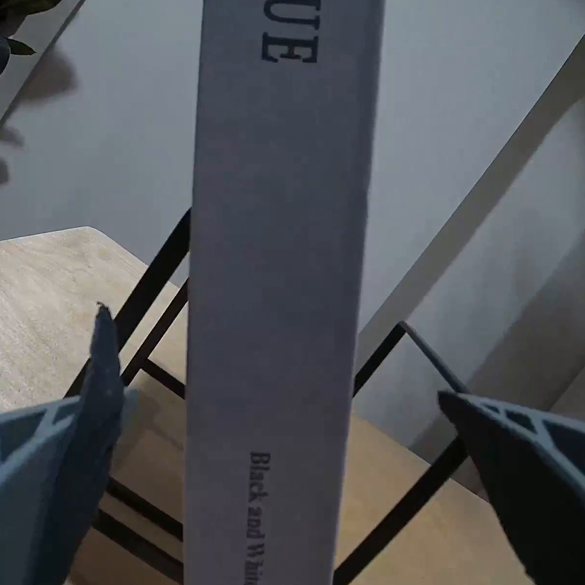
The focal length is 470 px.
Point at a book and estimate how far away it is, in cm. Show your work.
Position in the image: (285, 214)
Endpoints: (191, 212), (366, 223)
Size in the image = √((366 - 191)² + (223 - 212)²) = 175 px
Physical size ≈ 3.6 cm
Distance = focal length · physical size / size in the image = 470 · 3.6 / 175 = 9.7 cm
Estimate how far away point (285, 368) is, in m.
0.10
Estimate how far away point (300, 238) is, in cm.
9.8
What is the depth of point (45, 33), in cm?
135.3
